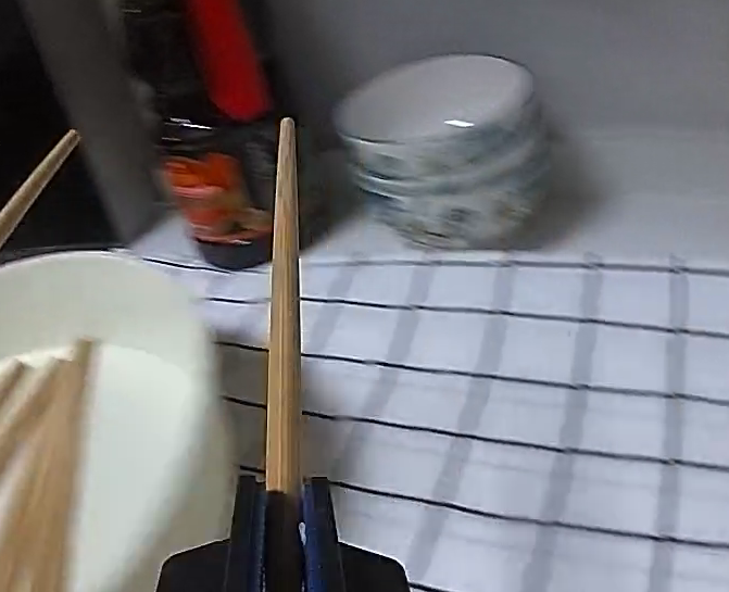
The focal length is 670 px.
Verify: the spot at (475, 29) has smaller depth from the camera than the spot at (445, 378). Return a boolean. False
From the camera's point of view, is the spot at (217, 530) or the spot at (230, 12) farther away? The spot at (230, 12)
Find the distance between the spot at (590, 363) and the camera. Approximately 31.2 cm
please estimate depth for the spot at (283, 451) Approximately 12.6 cm
